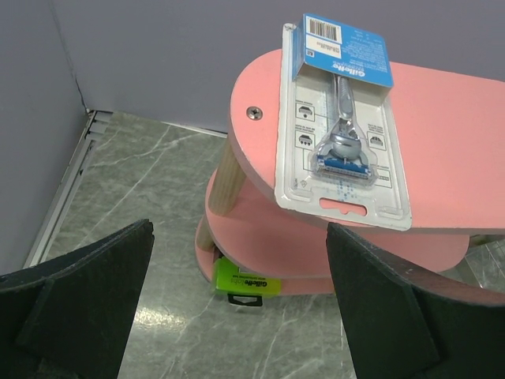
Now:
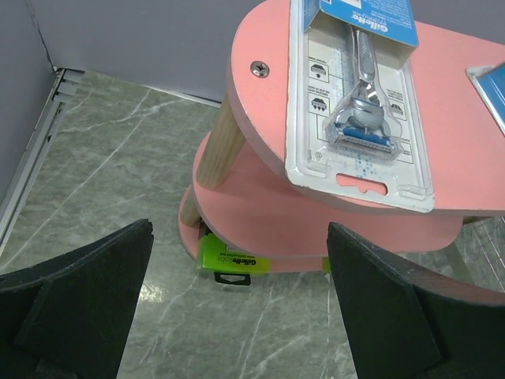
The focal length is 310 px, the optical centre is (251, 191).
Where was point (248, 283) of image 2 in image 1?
[260, 305]
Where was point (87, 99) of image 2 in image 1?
[115, 137]
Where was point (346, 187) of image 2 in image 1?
[328, 209]
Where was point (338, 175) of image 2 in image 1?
[321, 199]
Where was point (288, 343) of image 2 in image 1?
[301, 365]
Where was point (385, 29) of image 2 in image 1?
[362, 74]
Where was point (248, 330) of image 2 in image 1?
[262, 352]
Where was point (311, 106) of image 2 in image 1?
[298, 141]
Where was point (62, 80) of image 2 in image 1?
[94, 120]
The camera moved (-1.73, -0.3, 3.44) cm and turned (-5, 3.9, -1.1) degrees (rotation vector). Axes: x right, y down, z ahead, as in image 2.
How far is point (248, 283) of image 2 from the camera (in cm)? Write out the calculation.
Same point in image 1: (260, 305)
Lens distortion: small
Corrected for the turn = (260, 305) rotated by (5, -3.9, 1.1) degrees = (237, 275)
Disparity in x = 237 − 248 = -11 px
Pixels from centre = 237 − 251 = -14 px
Depth = (focal length × move right − pixels from centre × move ahead) ÷ disparity = (310 × (-1.73) − (-14) × 3.44) ÷ (-11) = (-536.3 − (-48.16)) ÷ (-11) = -488.14 ÷ (-11) = 44.4 cm
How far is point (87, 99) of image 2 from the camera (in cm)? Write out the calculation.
Same point in image 1: (115, 137)
Lens distortion: small
Corrected for the turn = (115, 137) rotated by (5, -3.9, 1.1) degrees = (87, 103)
Disparity in y = 103 − 99 = 4 px, too small to triangulate
Depth ≈ 53.6 cm
